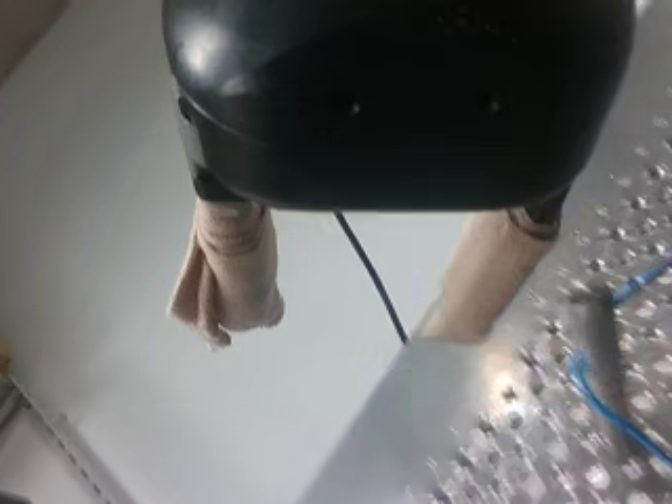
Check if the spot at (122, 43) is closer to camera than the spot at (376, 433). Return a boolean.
false
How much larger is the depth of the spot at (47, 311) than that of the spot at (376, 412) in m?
1.15
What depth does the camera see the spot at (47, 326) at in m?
1.47
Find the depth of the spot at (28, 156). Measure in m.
1.83
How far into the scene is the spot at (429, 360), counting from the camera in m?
0.34
